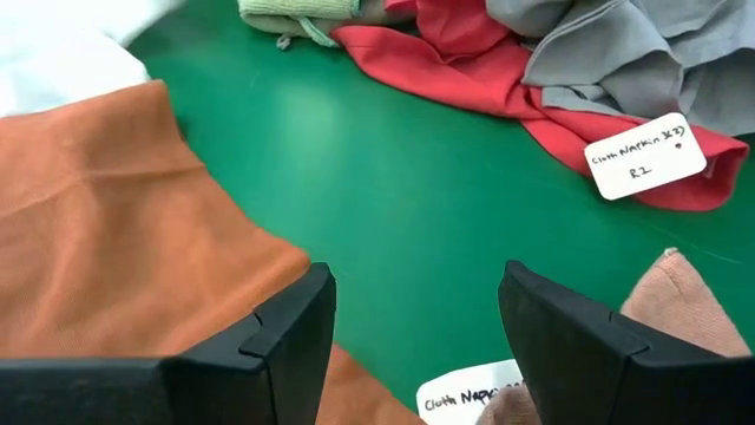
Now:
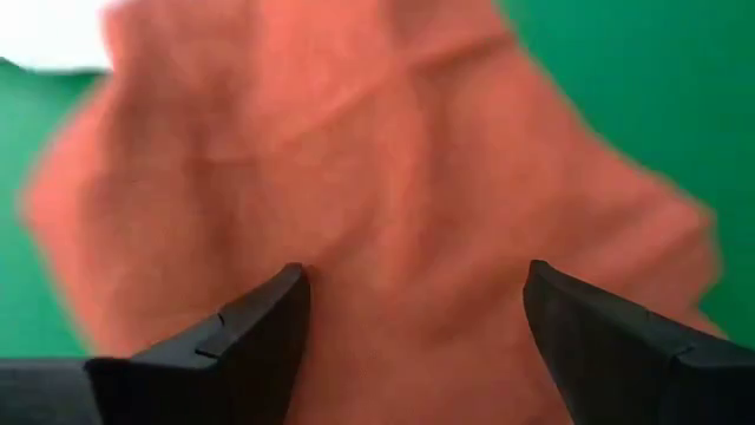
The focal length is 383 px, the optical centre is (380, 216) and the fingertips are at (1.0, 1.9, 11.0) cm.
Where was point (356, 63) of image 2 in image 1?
[49, 178]
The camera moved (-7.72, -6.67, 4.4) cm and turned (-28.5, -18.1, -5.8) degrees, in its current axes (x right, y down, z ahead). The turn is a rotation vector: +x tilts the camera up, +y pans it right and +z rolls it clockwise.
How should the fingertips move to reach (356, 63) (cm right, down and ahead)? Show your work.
Same point in image 1: (49, 178)
Lens distortion: small
Without the rotation = (49, 178) rotated by (28.5, 18.1, 5.8) degrees = (194, -42)
Parallax in x = 194 - 356 = -162 px
Pixels from centre = 194 - 380 = -186 px
Depth = (focal length × move right - pixels from centre × move ahead) / parallax = (383 × (-7.72) - (-186) × 4.4) / (-162) = (-2956.76 - (-818.4)) / (-162) = -2138.36 / (-162) = 13.2 cm
Right of the camera = (x - centre x) × depth / focal length = (356 - 380) × 13.2 / 383 = -0.8 cm
Down from the camera = (y - centre y) × depth / focal length = (63 - 216) × 13.2 / 383 = -5.3 cm
Offset = (right, down, depth) - fingertips = (-0.8, -5.3, 13.2) - (1.0, 1.9, 11.0) = (-1.8, -7.2, 2.2) cm
Between the fingers? no
